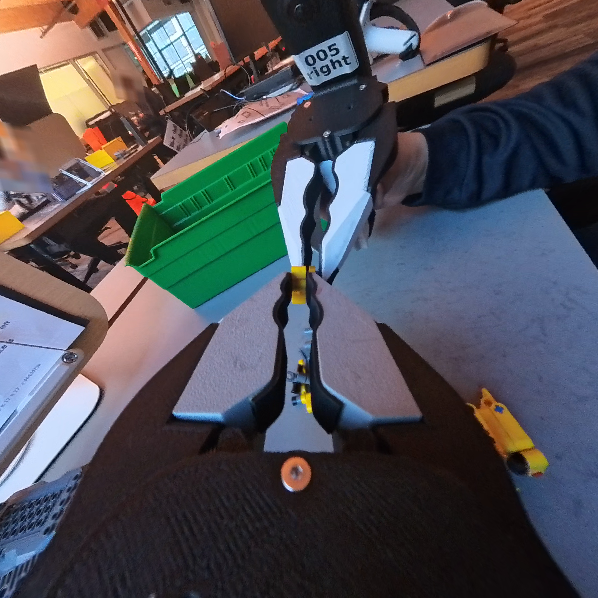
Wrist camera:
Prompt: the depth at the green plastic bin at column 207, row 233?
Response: 11.4 inches.

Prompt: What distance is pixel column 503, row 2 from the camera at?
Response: 44.6 inches.

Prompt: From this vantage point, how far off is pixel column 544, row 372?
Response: 6.3 inches.

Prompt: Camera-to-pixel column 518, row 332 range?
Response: 7.1 inches.

